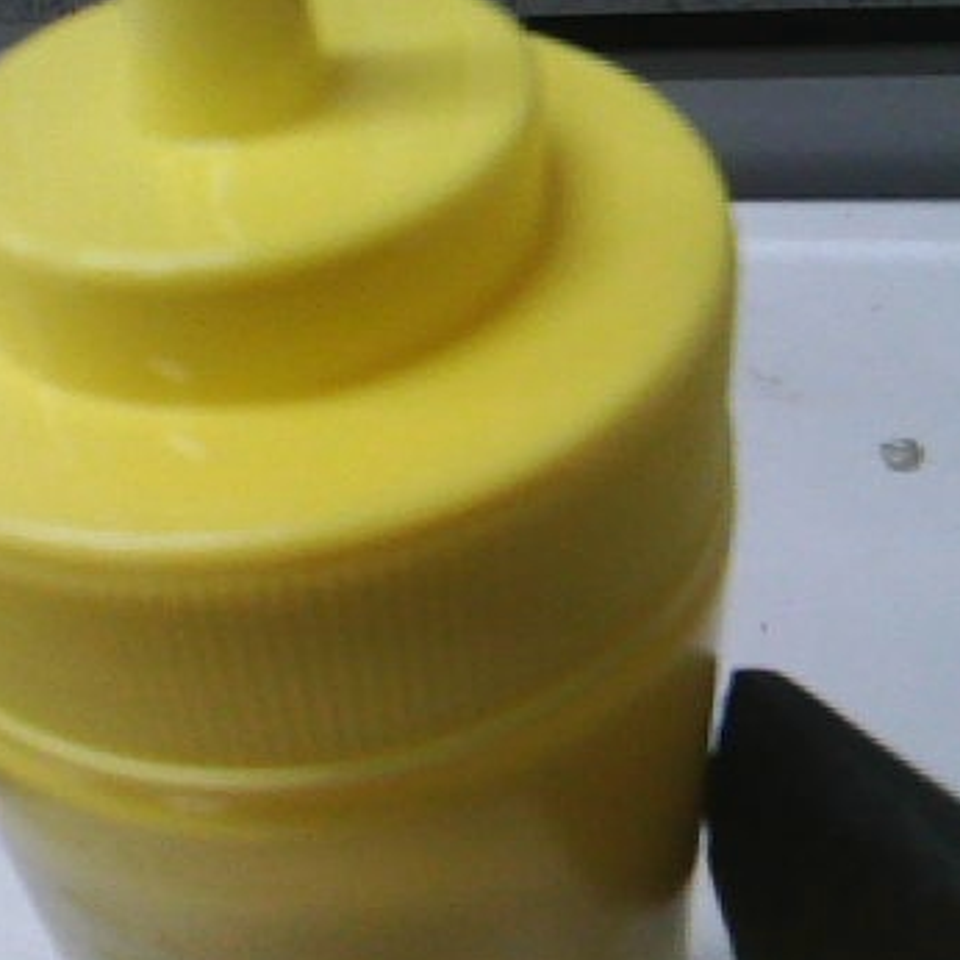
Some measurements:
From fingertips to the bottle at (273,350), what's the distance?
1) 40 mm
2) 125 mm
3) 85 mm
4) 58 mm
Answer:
4
